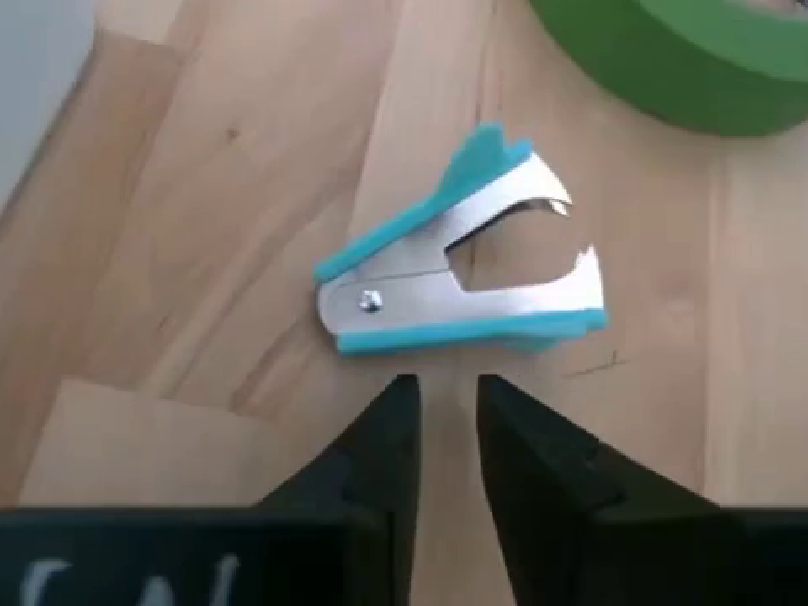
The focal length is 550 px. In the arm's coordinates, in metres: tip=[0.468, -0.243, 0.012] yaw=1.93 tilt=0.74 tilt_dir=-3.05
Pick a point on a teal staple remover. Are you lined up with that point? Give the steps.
Teal staple remover: at (394, 302)
Spot straight below the gripper: (441, 409)
Gap right in the image ~ -0.012 m
Gap up in the image ~ 0.019 m
Image right, in the arm's axes = (cos(yaw), sin(yaw)) = (cos(1.93), sin(1.93)) = (-0.352, 0.936)
Image up, in the arm's axes = (-sin(yaw), cos(yaw)) = (-0.936, -0.352)
Move = gap right * image right + gap up * image up = -0.012 * (-0.352, 0.936) + 0.019 * (-0.936, -0.352) = (-0.014, -0.018) m
New position = tip + move = (0.468, -0.243) + (-0.014, -0.018) = (0.454, -0.261) m
Distance to move = sqrt((-0.014)**2 + (-0.018)**2) = 0.023 m
Lined up (within 0.02 m)? 0.023 >= 0.02, so no
